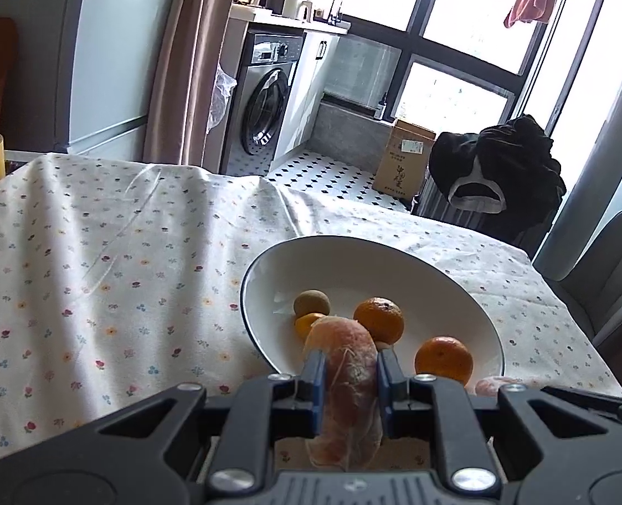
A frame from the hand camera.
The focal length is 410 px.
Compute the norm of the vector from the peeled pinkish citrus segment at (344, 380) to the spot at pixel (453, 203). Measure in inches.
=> 46.9in
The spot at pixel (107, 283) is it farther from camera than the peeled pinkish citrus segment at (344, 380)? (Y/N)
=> Y
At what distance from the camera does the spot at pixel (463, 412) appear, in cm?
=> 7.8cm
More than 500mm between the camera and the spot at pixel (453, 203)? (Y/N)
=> Y
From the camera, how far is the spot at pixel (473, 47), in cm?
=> 235.0cm
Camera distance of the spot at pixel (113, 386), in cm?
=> 23.0cm
